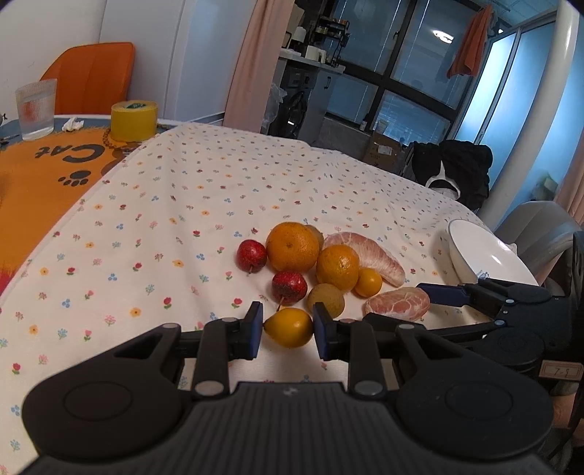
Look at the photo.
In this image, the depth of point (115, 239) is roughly 7.6 in.
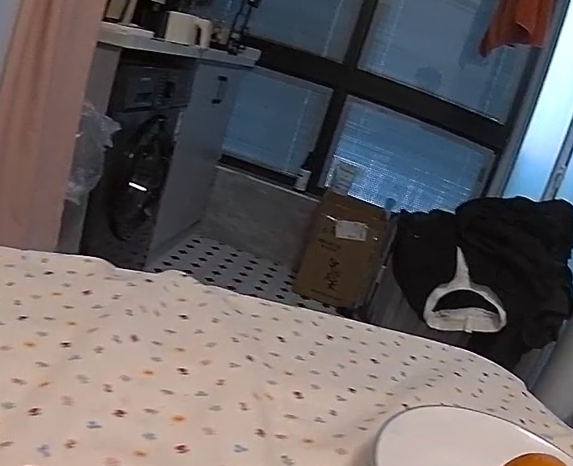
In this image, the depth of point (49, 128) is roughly 47.6 in.
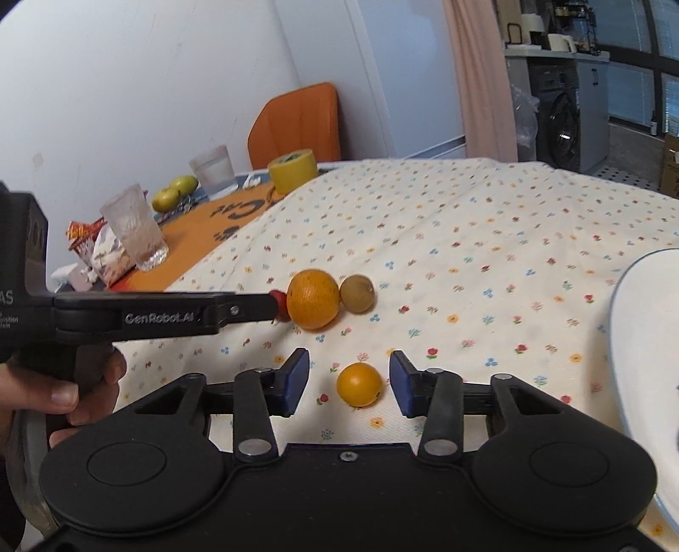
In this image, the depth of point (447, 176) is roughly 15.4 in.
